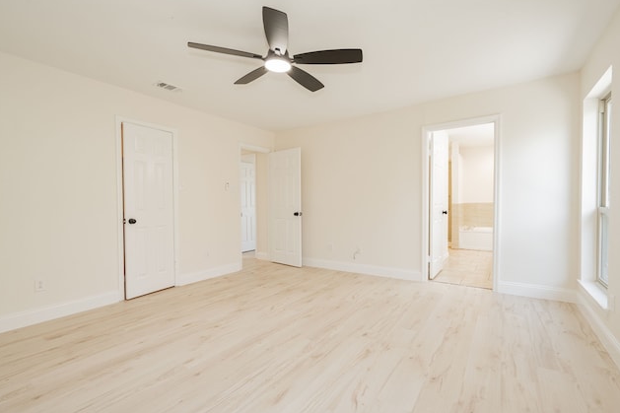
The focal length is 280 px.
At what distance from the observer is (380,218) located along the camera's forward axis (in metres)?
4.46

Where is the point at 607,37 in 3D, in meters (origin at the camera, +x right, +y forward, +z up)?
(2.41, 2.29, 1.36)

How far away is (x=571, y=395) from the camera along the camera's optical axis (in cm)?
170

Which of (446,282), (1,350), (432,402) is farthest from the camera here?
(446,282)

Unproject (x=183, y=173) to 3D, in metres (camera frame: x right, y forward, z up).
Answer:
(-1.85, 4.12, 0.47)

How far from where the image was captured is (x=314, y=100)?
3.88m

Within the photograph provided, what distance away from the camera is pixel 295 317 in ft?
9.49

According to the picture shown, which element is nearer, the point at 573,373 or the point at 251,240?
the point at 573,373

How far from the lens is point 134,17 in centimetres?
214

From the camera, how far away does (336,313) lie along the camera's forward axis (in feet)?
9.81

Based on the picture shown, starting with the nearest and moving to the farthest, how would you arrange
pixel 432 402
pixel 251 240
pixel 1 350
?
pixel 432 402, pixel 1 350, pixel 251 240

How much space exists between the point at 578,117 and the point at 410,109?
1.86 m

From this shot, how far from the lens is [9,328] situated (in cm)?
260

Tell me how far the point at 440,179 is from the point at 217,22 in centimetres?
380

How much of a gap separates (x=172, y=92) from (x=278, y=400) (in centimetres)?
358

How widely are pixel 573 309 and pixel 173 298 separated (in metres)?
4.55

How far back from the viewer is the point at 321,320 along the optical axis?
2.82 meters

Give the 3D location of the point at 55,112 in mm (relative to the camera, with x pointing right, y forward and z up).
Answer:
(-2653, 2920, 975)

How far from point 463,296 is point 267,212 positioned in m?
3.67

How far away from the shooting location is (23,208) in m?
2.71

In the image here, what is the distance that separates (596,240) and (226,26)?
414cm

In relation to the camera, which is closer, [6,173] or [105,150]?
[6,173]

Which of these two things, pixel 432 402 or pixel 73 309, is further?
pixel 73 309
